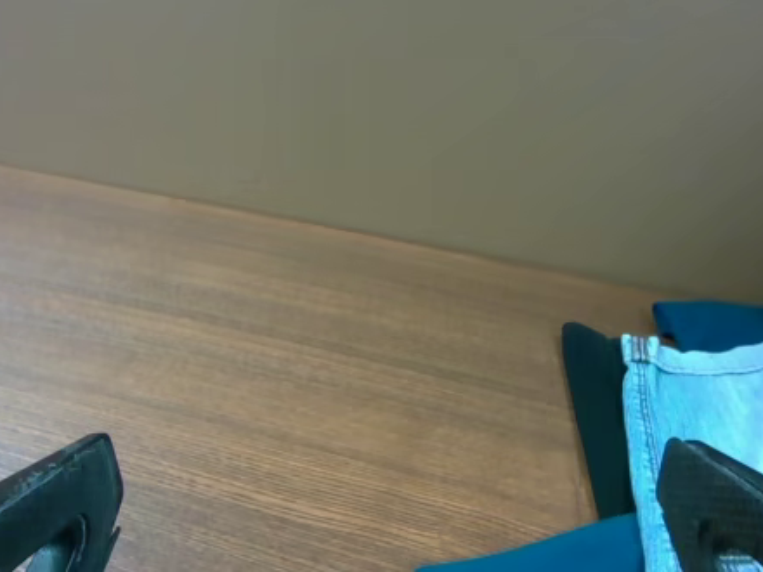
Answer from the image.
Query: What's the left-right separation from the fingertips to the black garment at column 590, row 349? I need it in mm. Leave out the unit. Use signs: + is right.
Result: +153
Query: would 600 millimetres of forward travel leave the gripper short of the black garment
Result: No
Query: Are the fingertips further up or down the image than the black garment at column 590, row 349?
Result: Down
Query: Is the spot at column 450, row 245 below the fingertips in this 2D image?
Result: No
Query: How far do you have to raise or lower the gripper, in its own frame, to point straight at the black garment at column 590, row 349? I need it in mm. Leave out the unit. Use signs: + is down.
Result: +189
